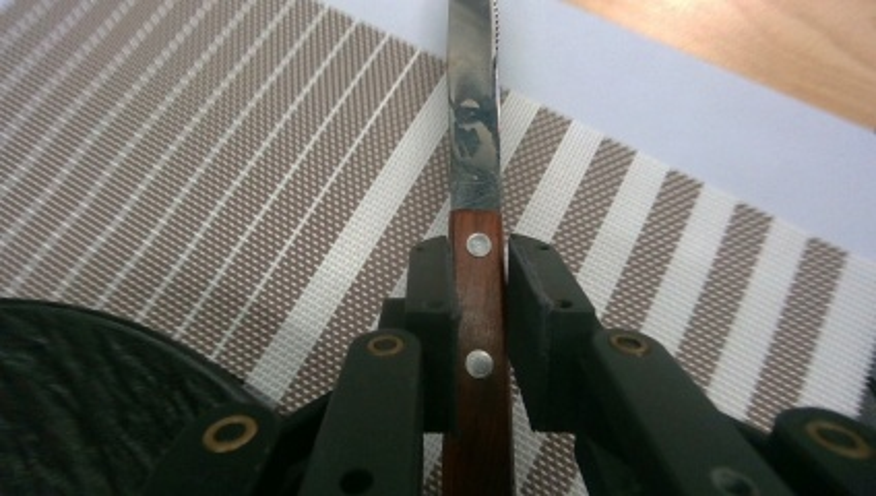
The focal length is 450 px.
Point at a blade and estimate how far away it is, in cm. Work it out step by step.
Position in the image: (476, 189)
Edge pixels: (452, 106), (497, 104)
Span in the image = sqrt((497 - 452)**2 + (106 - 104)**2) = 45 px
Real span ~ 1.1 cm
Distance from the camera = focal length * real span / span in the image = 450 * 1.1 / 45 = 11.0 cm
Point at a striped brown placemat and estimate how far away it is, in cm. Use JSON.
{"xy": [224, 143], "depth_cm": 14.4}
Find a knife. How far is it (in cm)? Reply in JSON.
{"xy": [478, 445], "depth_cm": 7.9}
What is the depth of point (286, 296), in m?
0.131
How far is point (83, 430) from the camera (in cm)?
10.5
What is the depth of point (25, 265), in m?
0.134
